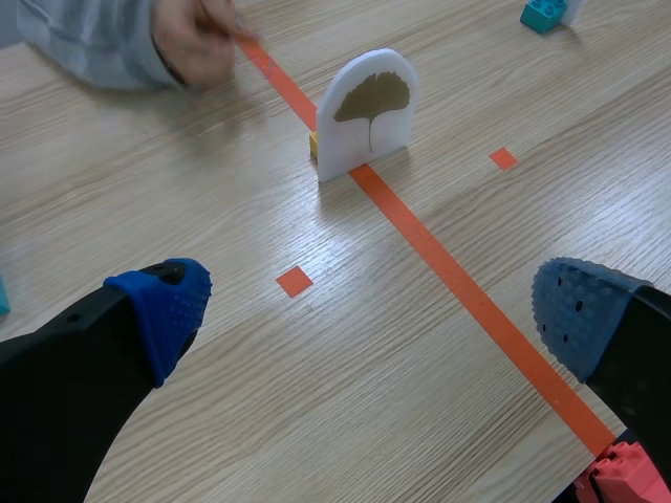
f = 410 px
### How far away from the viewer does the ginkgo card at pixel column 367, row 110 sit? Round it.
30 cm

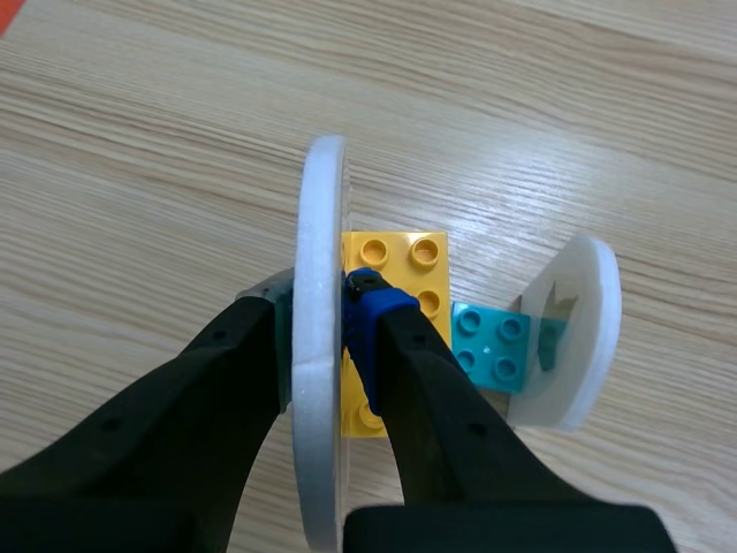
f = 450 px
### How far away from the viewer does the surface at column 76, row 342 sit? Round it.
20 cm

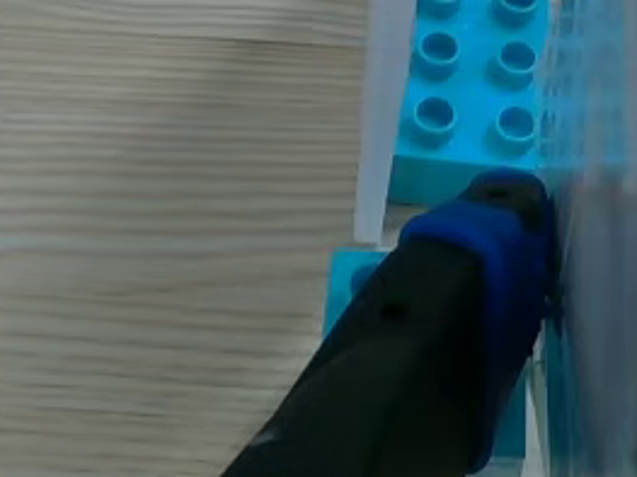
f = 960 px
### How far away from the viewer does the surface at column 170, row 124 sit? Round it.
22 cm

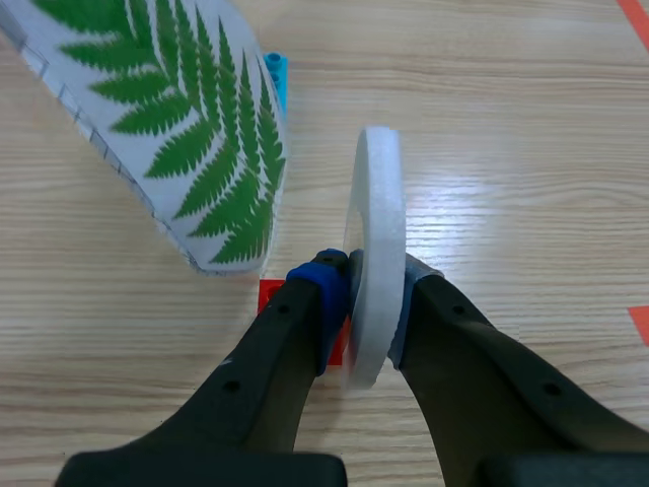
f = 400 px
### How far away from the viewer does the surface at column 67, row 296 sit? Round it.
17 cm

